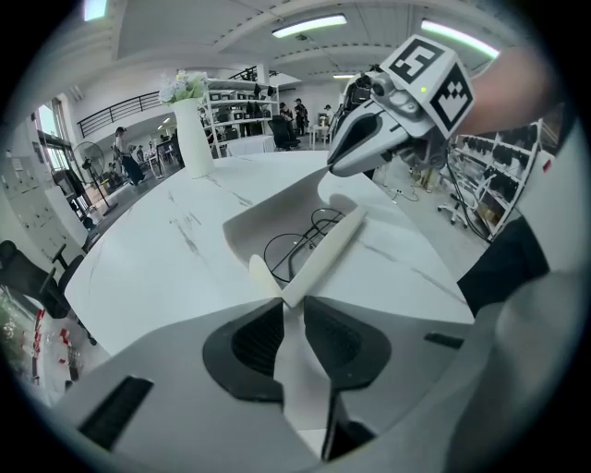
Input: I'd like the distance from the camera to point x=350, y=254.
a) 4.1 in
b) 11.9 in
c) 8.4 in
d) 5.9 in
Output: d) 5.9 in
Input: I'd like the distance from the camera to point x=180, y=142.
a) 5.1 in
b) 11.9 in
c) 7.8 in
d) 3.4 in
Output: b) 11.9 in
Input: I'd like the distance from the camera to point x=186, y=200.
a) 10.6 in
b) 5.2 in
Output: a) 10.6 in
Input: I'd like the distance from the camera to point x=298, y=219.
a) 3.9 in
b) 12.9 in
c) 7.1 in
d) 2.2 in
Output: c) 7.1 in
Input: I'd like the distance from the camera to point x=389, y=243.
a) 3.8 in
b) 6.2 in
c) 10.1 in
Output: b) 6.2 in
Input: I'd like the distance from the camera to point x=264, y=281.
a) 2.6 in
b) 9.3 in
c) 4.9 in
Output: c) 4.9 in
